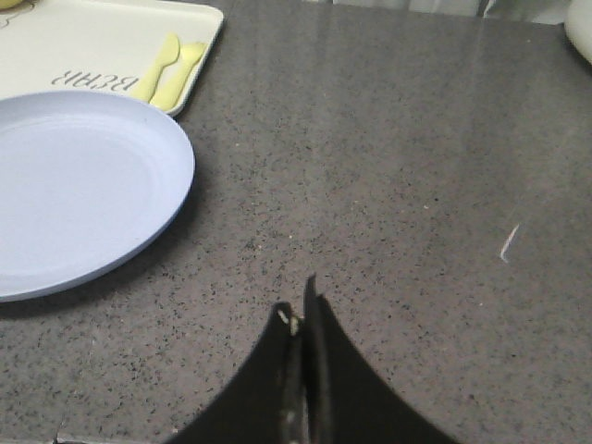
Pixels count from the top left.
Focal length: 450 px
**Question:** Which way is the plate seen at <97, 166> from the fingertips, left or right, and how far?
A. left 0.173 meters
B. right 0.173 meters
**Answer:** A

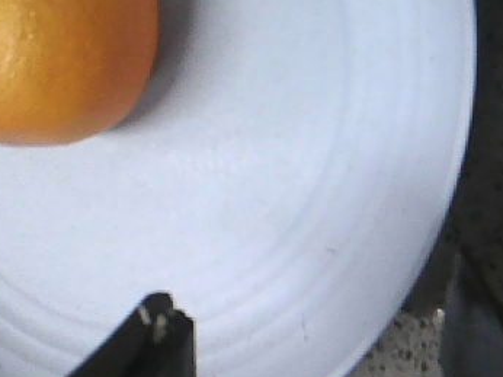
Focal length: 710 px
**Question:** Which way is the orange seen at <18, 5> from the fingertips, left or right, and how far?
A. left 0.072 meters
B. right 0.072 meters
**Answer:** A

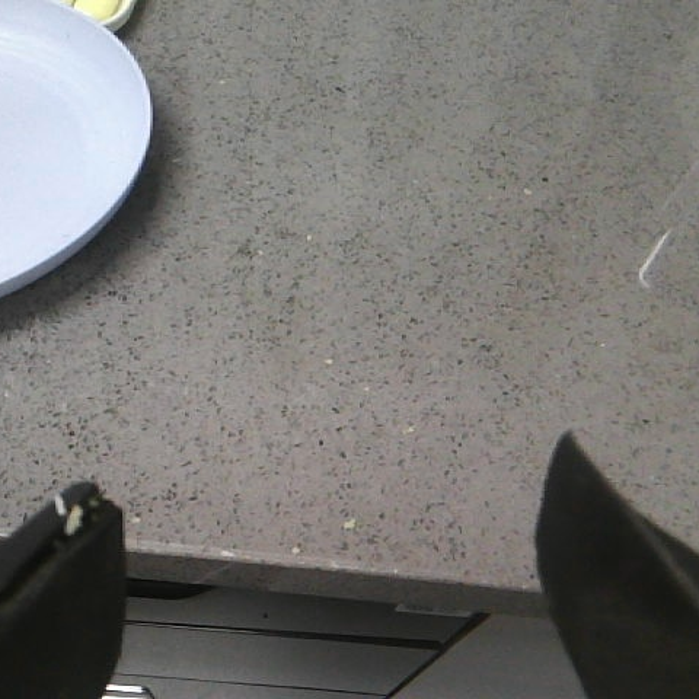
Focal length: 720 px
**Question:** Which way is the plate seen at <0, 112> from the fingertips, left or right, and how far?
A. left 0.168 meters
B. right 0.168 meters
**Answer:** A

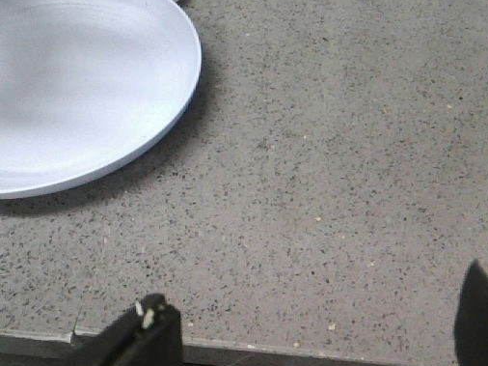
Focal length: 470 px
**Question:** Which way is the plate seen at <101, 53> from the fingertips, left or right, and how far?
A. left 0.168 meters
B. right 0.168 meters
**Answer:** A

